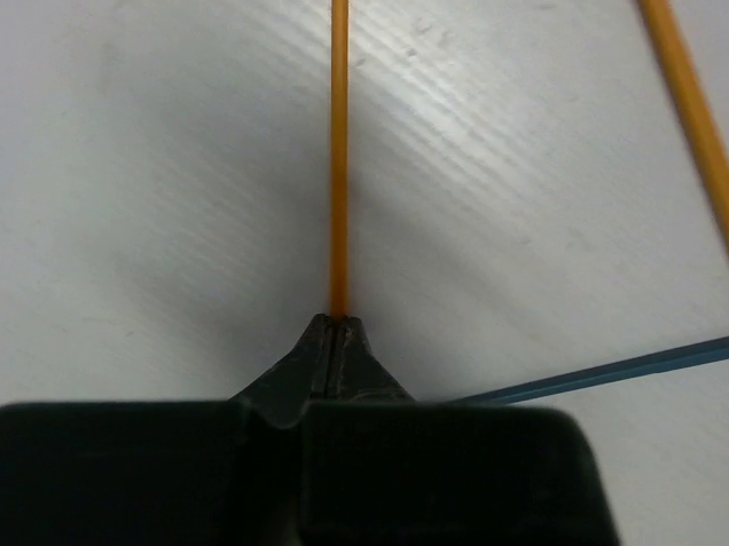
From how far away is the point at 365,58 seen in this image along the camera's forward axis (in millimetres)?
122

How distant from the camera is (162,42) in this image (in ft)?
0.392

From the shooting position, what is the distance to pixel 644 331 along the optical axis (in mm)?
152

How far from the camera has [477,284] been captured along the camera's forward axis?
0.474ft

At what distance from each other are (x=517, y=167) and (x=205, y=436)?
0.403ft

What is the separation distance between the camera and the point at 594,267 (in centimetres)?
14.4

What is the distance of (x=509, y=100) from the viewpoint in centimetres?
12.7

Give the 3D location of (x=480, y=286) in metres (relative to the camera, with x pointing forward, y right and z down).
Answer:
(0.145, 0.037, 0.004)

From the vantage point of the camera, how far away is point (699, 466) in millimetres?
171

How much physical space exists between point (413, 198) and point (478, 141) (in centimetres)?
2.5

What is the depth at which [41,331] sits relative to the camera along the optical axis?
0.146 metres

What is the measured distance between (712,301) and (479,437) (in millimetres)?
158

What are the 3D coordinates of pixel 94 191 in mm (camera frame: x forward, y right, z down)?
(132, -81, -24)

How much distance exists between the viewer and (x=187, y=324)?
0.481 ft

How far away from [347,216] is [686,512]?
0.178 m

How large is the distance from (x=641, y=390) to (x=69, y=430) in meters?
0.177

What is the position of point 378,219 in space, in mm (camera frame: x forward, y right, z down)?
(137, 4, -16)

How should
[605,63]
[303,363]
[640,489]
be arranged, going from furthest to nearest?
[640,489]
[605,63]
[303,363]

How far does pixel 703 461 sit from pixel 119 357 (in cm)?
21.6

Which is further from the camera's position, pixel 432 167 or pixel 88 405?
pixel 432 167

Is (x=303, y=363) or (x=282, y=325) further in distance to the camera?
(x=282, y=325)

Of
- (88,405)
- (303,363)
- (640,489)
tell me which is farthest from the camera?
(640,489)
